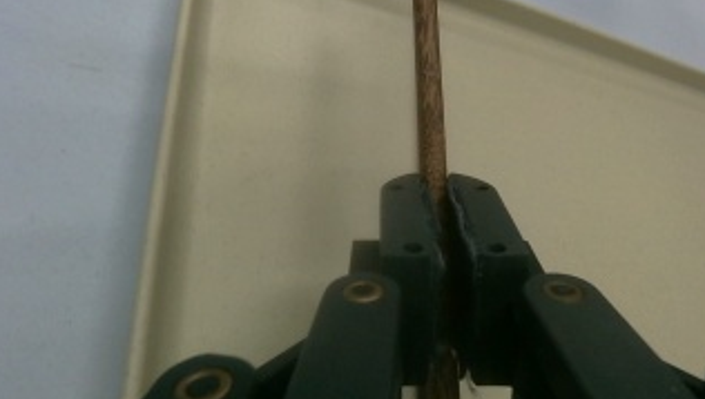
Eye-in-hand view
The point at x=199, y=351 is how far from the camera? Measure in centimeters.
11.2 cm

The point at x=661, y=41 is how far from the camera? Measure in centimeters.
30.5 cm

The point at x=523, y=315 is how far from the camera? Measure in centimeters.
7.1 cm

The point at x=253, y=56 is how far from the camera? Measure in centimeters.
15.7 cm

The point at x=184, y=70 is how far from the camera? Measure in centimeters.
13.8 cm

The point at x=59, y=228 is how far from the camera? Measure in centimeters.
11.5 cm

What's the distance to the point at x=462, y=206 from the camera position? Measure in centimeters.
9.4 cm

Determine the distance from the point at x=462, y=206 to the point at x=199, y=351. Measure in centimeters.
6.7 cm

